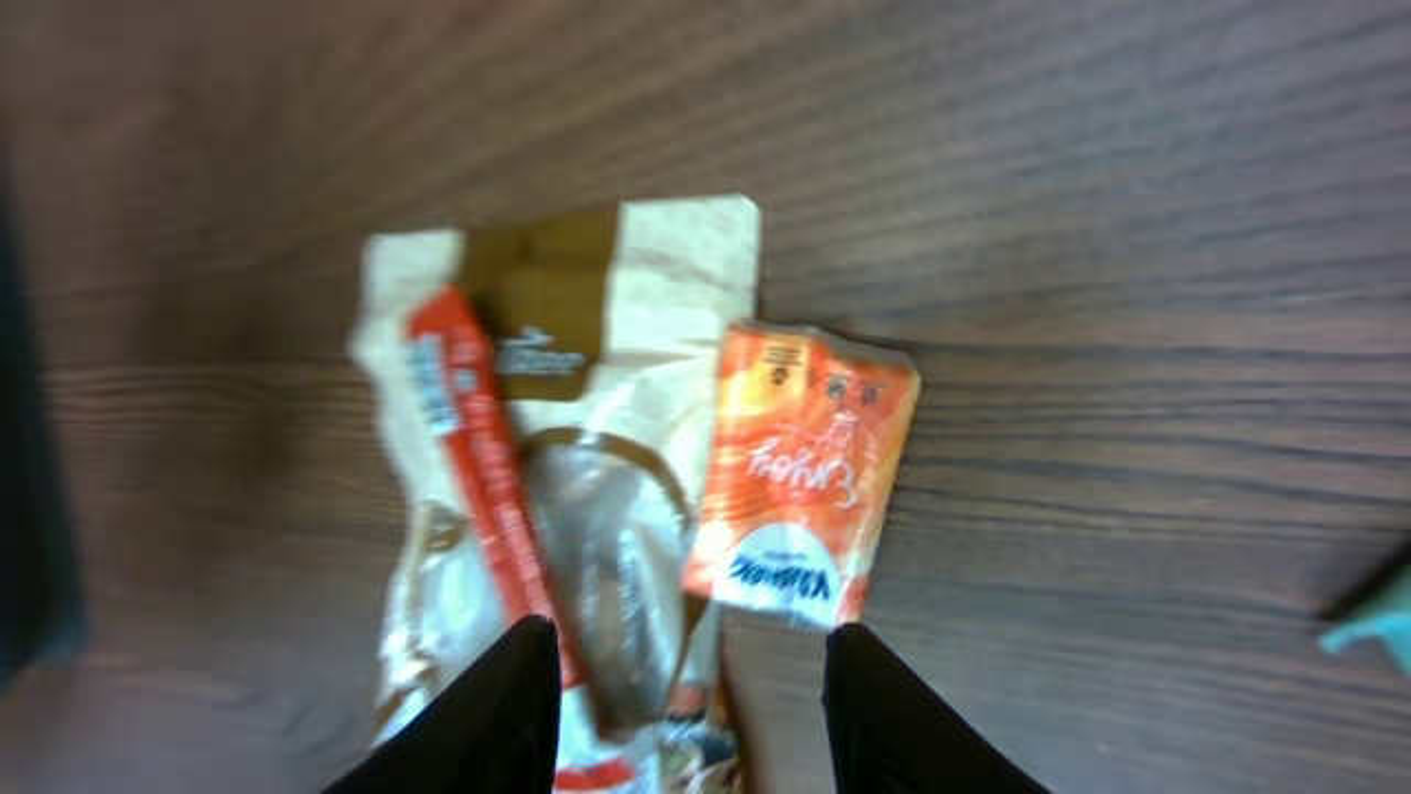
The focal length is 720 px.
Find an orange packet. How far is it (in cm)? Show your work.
Position in the image: (816, 398)
Edges: (757, 609), (829, 336)
Apparent span = sqrt((829 - 757)^2 + (609 - 336)^2) = 282 px
Actual span: about 7.4 cm
Distance = focal length * actual span / apparent span = 720 * 7.4 / 282 = 18.9 cm
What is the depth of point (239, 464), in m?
0.33
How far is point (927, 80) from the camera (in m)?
0.18
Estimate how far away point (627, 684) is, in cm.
21.5
